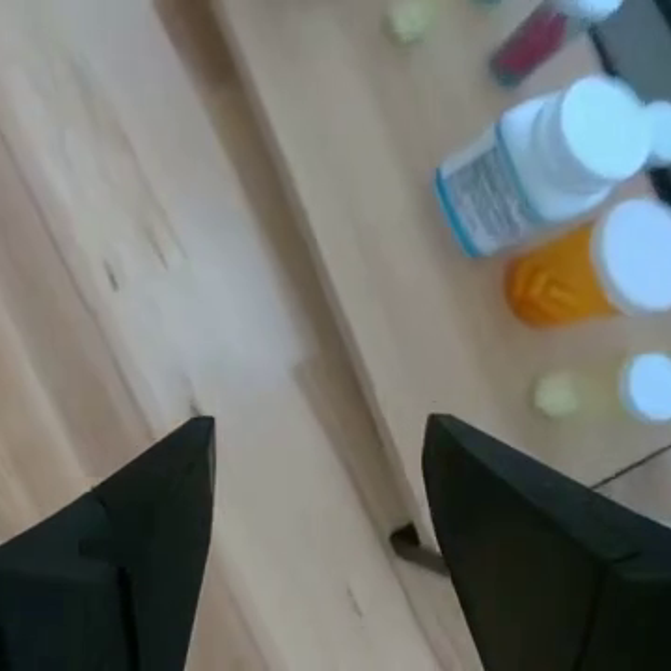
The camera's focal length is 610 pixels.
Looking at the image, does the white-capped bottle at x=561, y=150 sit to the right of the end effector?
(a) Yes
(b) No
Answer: a
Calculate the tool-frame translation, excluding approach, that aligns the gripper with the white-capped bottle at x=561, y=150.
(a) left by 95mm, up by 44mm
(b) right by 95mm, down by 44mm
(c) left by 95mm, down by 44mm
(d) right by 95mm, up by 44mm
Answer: d
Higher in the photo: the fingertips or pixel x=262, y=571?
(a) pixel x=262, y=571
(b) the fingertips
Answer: b
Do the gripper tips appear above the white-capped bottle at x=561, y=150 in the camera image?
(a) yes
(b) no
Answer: b
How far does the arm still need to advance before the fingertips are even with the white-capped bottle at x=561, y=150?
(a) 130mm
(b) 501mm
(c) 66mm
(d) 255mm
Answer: a
